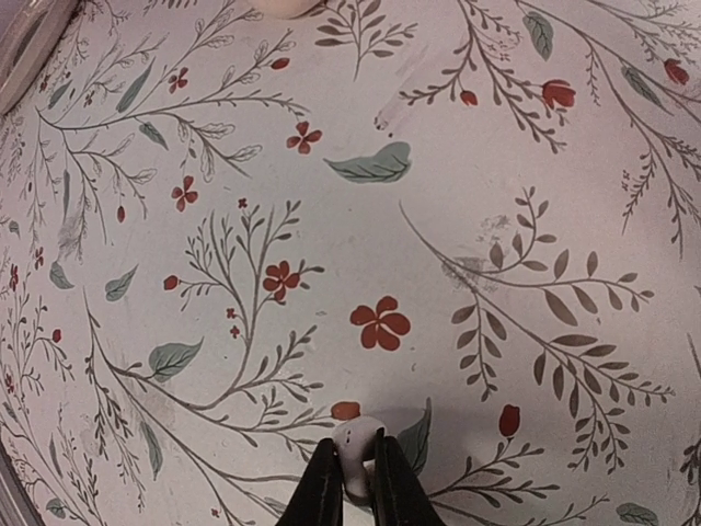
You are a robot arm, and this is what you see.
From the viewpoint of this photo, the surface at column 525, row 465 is 0.090 m away.
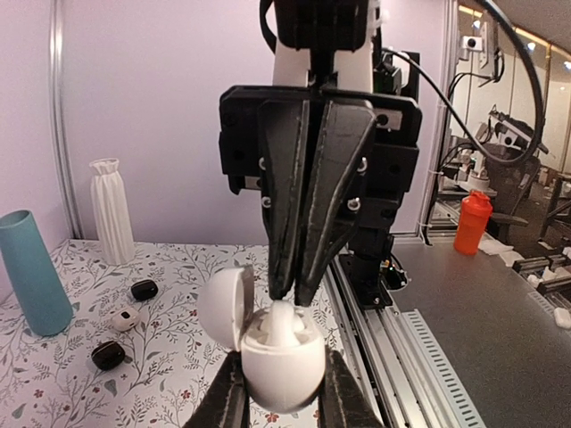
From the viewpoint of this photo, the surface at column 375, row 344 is 0.460 m away.
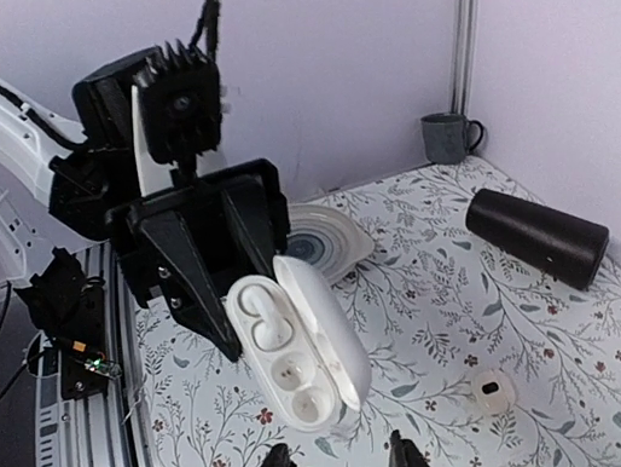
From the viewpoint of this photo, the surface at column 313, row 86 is 0.678 m away.
